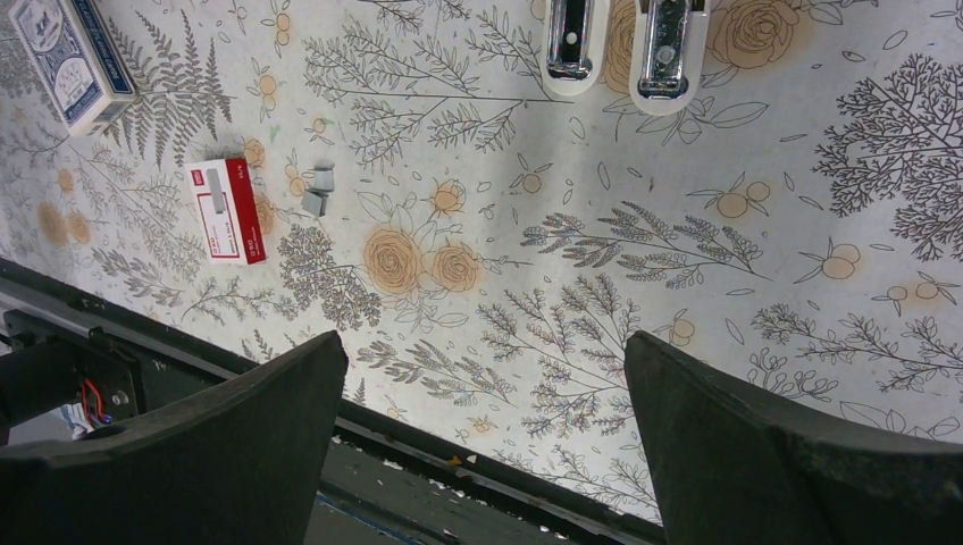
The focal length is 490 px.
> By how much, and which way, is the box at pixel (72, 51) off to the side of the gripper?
left: 274 millimetres
